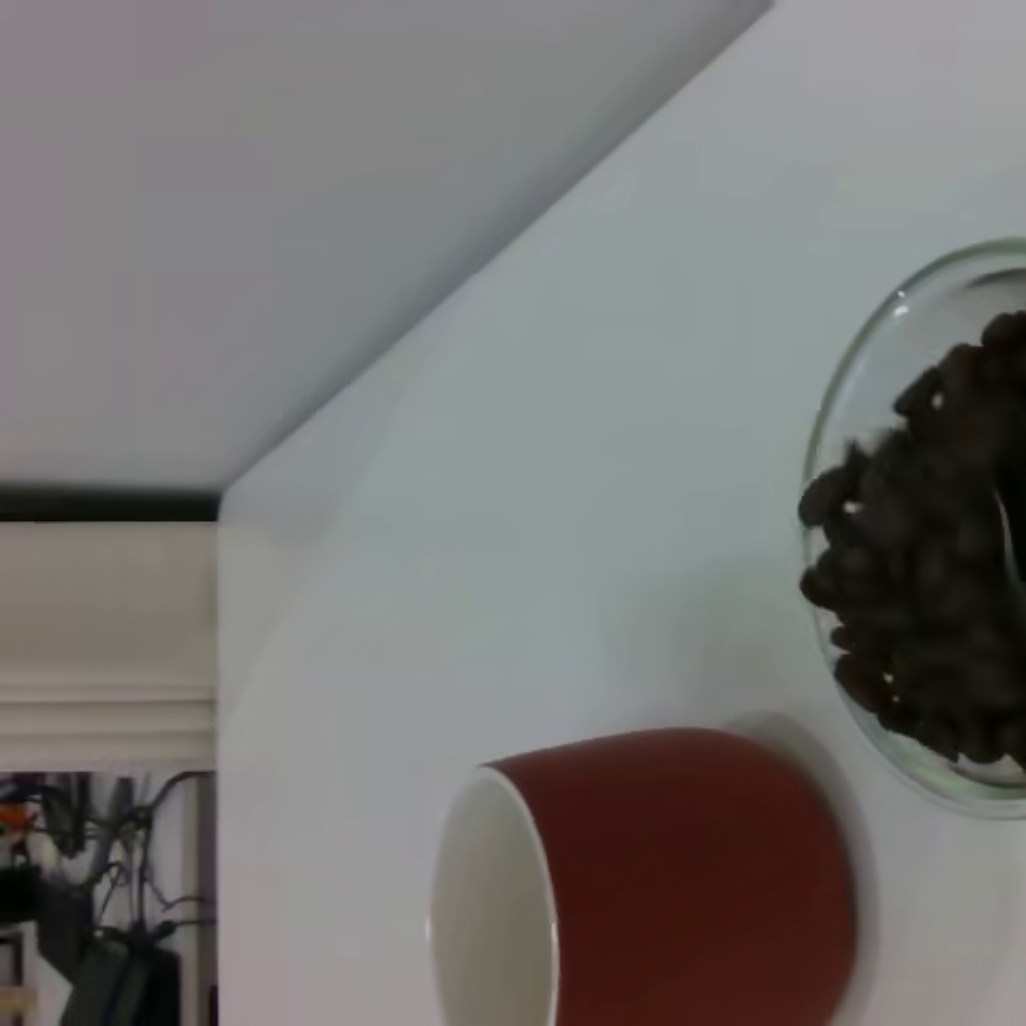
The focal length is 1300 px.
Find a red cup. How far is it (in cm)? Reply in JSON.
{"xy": [648, 877], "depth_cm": 30.2}
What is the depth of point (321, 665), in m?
0.71
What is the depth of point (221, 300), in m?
0.59
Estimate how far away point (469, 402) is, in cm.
55.8
